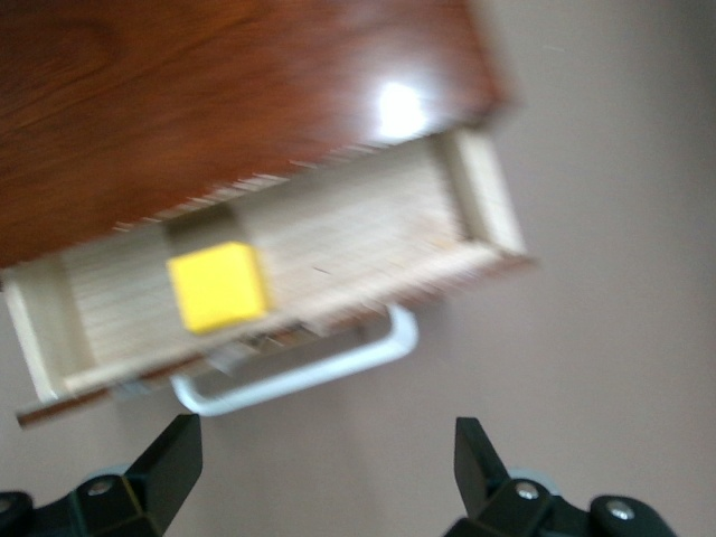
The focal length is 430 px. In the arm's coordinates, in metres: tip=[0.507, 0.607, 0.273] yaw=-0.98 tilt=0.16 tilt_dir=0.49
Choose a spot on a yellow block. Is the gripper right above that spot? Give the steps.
Yellow block: at (218, 286)
Going straight down, the gripper lands at: (341, 359)
Gap right in the picture ~ -0.076 m
Gap up in the picture ~ 0.054 m
Picture right, in the arm's axes = (cos(yaw), sin(yaw)) = (cos(-0.98), sin(-0.98)) = (0.557, -0.830)
Picture up, in the arm's axes = (-sin(yaw), cos(yaw)) = (0.830, 0.557)
Move = gap right * picture right + gap up * picture up = -0.076 * (0.557, -0.830) + 0.054 * (0.830, 0.557) = (0.002, 0.093) m
New position = tip + move = (0.507, 0.607) + (0.002, 0.093) = (0.509, 0.700) m
Length of the move = sqrt(0.002**2 + 0.093**2) = 0.093 m
Lined up (within 0.02 m)? 0.093 >= 0.02, so no
